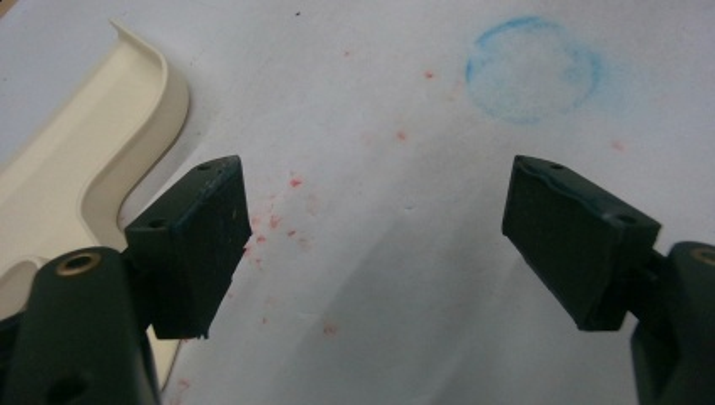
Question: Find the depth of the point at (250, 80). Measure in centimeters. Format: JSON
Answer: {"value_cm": 17.8}

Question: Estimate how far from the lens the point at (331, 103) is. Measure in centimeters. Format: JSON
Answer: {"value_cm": 15.8}

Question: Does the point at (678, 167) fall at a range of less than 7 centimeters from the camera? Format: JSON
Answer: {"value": false}

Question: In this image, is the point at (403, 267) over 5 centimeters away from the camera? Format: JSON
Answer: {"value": true}

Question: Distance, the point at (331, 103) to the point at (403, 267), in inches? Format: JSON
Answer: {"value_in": 3.1}

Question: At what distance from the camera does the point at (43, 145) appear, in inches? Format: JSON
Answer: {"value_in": 8.2}

